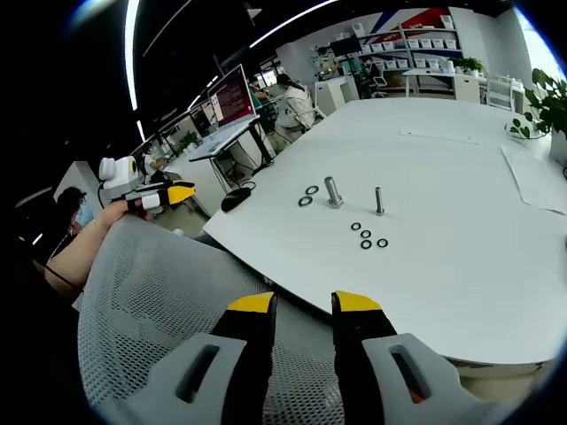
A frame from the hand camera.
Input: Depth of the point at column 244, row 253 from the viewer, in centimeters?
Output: The camera is 38.7 cm from the point at column 244, row 253.
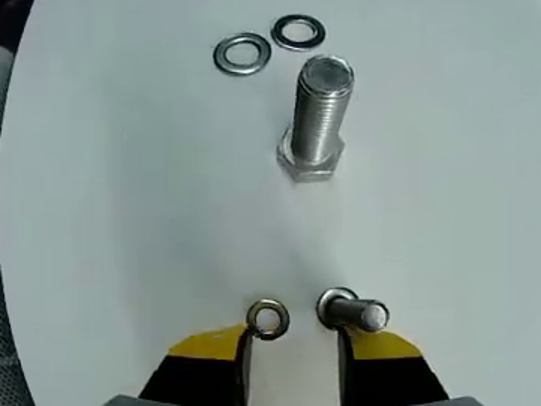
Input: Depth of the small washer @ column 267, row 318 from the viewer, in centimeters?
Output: The camera is 13.3 cm from the small washer @ column 267, row 318.
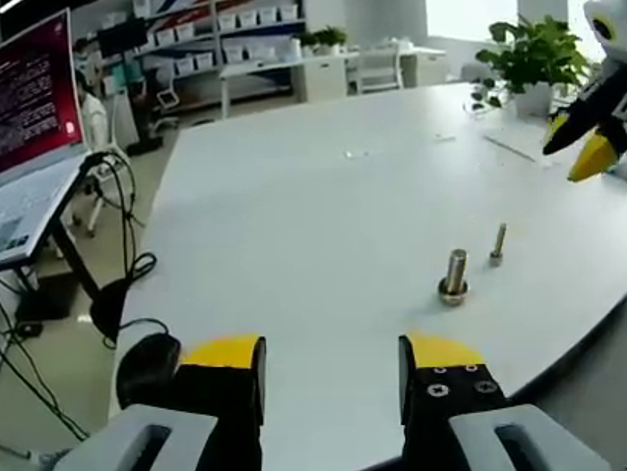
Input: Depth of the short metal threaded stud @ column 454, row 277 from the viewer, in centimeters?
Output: The camera is 33.1 cm from the short metal threaded stud @ column 454, row 277.
